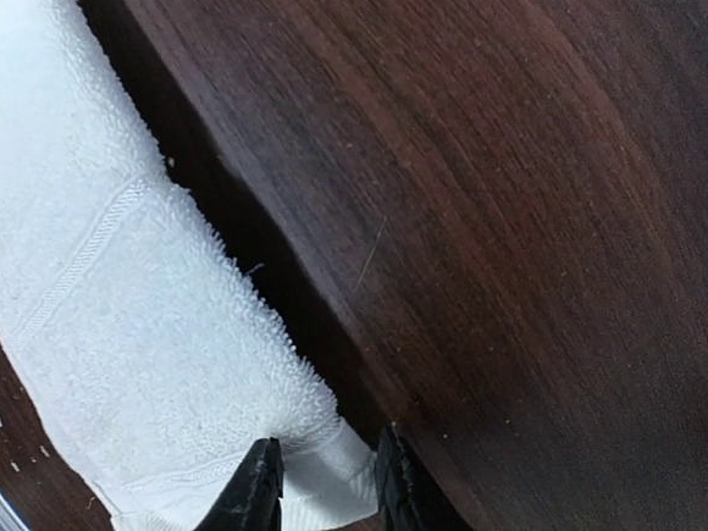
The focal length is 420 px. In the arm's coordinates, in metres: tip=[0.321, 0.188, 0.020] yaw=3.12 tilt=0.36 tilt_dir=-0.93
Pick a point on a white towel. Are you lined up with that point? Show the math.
White towel: pixel (150, 357)
Going straight down, the gripper lands at: (333, 448)
Offset right in the image: about -0.051 m
Offset up in the image: about 0.020 m
Image right, in the arm's axes = (cos(yaw), sin(yaw)) = (cos(3.12), sin(3.12)) = (-1.000, 0.022)
Image up, in the arm's axes = (-sin(yaw), cos(yaw)) = (-0.022, -1.000)
Move = offset right * image right + offset up * image up = -0.051 * (-1.000, 0.022) + 0.020 * (-0.022, -1.000) = (0.051, -0.021) m
Goal = tip + move = (0.321, 0.188) + (0.051, -0.021) = (0.372, 0.167) m
Length of the move = sqrt(0.051^2 + (-0.021)^2) = 0.055 m
Lined up (within 0.02 m)? 0.055 >= 0.02, so no
